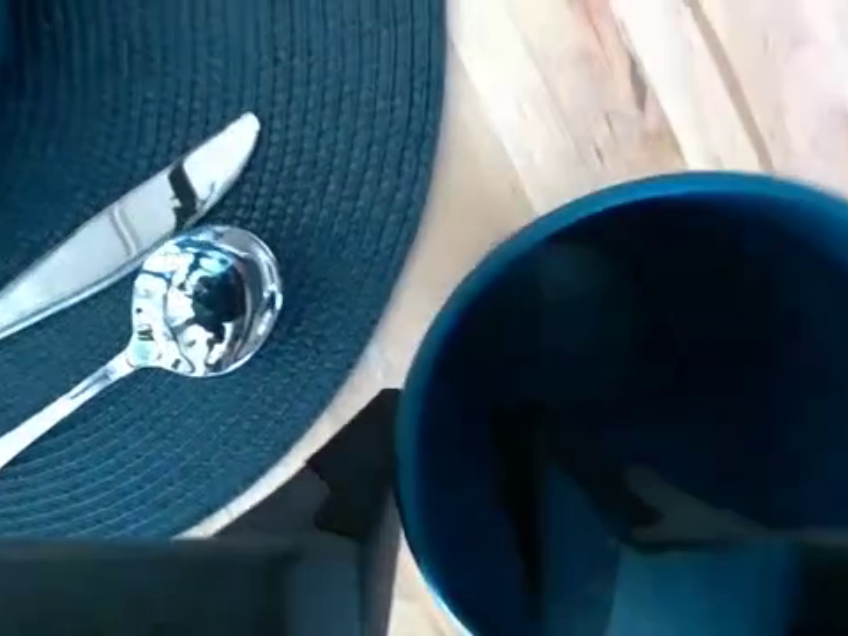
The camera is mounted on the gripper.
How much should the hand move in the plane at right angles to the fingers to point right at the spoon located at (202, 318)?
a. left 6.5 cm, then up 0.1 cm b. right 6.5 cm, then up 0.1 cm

a.

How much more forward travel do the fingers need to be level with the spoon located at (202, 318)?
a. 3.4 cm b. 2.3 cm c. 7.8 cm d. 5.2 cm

d.

